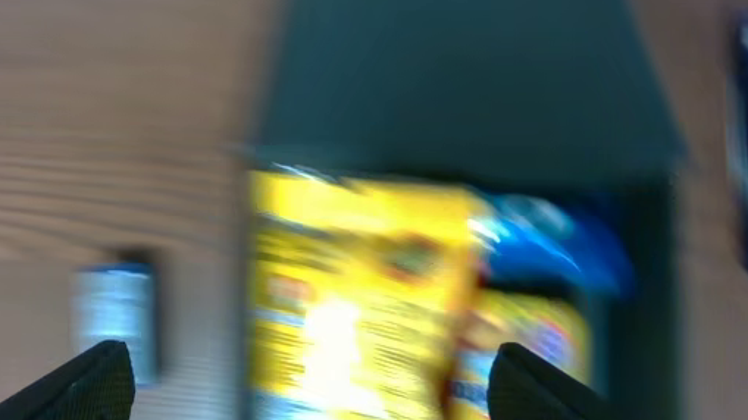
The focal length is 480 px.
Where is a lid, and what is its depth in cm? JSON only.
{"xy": [465, 68], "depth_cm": 24.6}
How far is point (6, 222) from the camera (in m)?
0.342
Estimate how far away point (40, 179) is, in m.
0.342
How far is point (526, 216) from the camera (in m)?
0.246
